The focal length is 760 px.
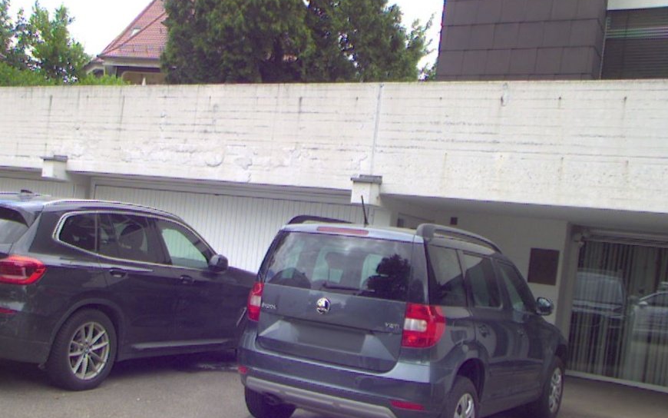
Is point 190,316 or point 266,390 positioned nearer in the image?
point 266,390

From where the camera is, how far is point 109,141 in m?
11.4

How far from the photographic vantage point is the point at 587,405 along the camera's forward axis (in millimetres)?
8801

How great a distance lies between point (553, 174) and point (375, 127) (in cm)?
220

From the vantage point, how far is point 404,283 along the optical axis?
5.14m

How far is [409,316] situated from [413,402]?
1.79ft

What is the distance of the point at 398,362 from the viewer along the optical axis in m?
5.04

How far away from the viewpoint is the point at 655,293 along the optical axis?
35.5 feet

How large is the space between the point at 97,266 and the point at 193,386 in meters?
1.52

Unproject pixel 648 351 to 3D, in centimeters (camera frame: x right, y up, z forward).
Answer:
(430, -190, 1078)

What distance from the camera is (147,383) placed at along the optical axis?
7118 mm

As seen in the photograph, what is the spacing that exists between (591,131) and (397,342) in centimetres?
442

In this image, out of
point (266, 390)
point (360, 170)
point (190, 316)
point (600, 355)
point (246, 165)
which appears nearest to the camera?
point (266, 390)

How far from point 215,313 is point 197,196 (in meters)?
3.67

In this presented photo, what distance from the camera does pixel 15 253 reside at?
5952mm

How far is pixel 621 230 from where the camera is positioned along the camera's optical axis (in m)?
10.9

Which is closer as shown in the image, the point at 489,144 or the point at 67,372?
the point at 67,372

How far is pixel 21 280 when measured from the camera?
589 cm

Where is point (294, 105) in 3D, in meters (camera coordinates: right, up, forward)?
(-0.54, 1.30, 10.11)

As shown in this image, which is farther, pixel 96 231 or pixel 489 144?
pixel 489 144

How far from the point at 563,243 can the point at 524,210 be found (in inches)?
63.4

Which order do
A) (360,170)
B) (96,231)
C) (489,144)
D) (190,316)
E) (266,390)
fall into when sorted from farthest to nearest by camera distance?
(360,170), (489,144), (190,316), (96,231), (266,390)

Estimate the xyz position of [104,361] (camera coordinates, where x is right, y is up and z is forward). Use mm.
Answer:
(-2075, -1319, 6591)
